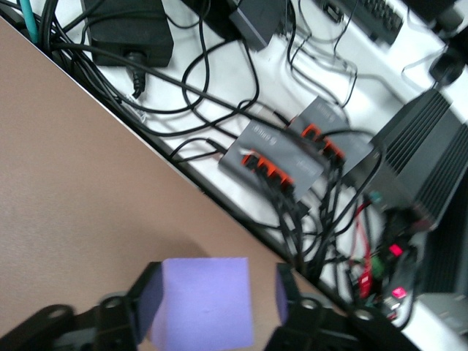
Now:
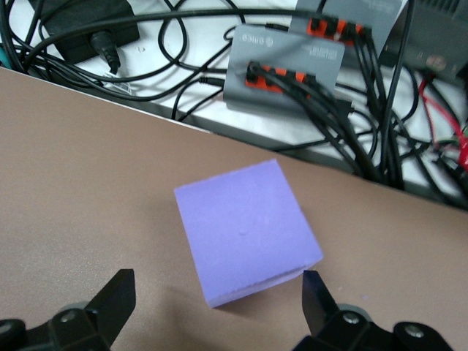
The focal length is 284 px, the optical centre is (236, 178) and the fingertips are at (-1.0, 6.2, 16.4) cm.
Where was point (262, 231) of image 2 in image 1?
[220, 313]
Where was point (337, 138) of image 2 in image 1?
[289, 232]
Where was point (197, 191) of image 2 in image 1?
[183, 266]
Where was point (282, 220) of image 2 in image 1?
[235, 309]
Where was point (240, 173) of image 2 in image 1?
[218, 261]
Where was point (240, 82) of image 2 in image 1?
[237, 159]
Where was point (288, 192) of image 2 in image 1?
[246, 288]
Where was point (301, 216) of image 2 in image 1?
[248, 310]
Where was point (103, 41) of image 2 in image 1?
[137, 64]
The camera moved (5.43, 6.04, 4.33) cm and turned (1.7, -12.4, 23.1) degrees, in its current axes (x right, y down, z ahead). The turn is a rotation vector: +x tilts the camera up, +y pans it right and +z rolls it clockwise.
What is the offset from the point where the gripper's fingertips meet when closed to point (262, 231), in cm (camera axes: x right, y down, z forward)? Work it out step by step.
In image 1: (220, 313)
Lens distortion: small
Without the rotation = (220, 313) rotated by (-1.7, 12.4, -23.1) degrees = (340, 310)
Disparity in y = 310 − 231 = 79 px
Pixels from centre = 310 − 178 = 132 px
Depth = (focal length × move down − pixels from centre × move ahead) ÷ disparity = (284 × 6.04 − 132 × 4.33) ÷ 79 = (1715.36 − 571.56) ÷ 79 = 1143.8 ÷ 79 = 14.5 cm
Right of the camera = (x − centre x) × depth ÷ focal length = (262 − 236) × 14.5 ÷ 284 = 1.3 cm
Down from the camera = (y − centre y) × depth ÷ focal length = (231 − 178) × 14.5 ÷ 284 = 2.7 cm
From the fingertips = (right, down, depth) − fingertips = (1.3, 2.7, 14.5) − (-1.0, 6.2, 16.4) = (2.3, -3.5, -1.9) cm
Between the fingers? no
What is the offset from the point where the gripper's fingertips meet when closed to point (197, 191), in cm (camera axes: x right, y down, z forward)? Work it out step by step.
In image 1: (183, 266)
Lens distortion: small
Without the rotation = (183, 266) rotated by (-1.7, 12.4, -23.1) degrees = (284, 276)
Disparity in x = 284 − 197 = 87 px
Pixels from centre = 284 − 236 = 48 px
Depth = (focal length × move right − pixels from centre × move ahead) ÷ disparity = (284 × 5.43 − 48 × 4.33) ÷ 87 = (1542.12 − 207.84) ÷ 87 = 1334.28 ÷ 87 = 15.3 cm
Right of the camera = (x − centre x) × depth ÷ focal length = (197 − 236) × 15.3 ÷ 284 = -2.1 cm
Down from the camera = (y − centre y) × depth ÷ focal length = (191 − 178) × 15.3 ÷ 284 = 0.7 cm
From the fingertips = (right, down, depth) − fingertips = (-2.1, 0.7, 15.3) − (-1.0, 6.2, 16.4) = (-1.1, -5.5, -1.1) cm
Between the fingers? no
